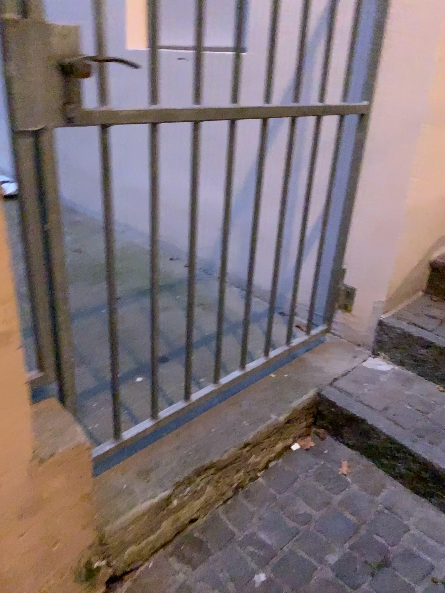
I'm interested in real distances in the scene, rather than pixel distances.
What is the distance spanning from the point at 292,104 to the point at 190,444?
119cm

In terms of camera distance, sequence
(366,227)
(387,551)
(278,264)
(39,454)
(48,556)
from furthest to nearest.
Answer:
(278,264), (366,227), (387,551), (48,556), (39,454)

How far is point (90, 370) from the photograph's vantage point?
168cm

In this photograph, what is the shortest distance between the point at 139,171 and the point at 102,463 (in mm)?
1788

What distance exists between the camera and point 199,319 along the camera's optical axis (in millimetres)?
1776

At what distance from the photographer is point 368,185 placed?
178 cm

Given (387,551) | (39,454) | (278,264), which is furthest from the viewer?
(278,264)

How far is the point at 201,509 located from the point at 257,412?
1.12 ft

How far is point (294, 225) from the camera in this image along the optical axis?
6.25 ft

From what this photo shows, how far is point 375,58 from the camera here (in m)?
1.62

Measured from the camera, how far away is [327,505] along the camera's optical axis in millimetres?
1475

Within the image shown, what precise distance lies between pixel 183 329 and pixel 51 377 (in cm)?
60

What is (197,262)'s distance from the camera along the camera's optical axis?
191 cm

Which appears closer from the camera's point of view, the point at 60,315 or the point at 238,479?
the point at 60,315

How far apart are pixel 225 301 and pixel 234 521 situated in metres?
0.81

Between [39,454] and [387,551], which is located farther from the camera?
[387,551]

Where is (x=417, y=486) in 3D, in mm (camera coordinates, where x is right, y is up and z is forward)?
(595, -598, 1501)

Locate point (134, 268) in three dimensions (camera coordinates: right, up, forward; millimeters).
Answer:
(-421, 103, 2385)

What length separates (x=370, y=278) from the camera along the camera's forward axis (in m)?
1.89

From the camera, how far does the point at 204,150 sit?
204 cm

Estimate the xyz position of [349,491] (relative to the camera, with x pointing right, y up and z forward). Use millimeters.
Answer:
(396, -620, 1522)

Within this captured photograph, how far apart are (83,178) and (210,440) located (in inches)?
78.1
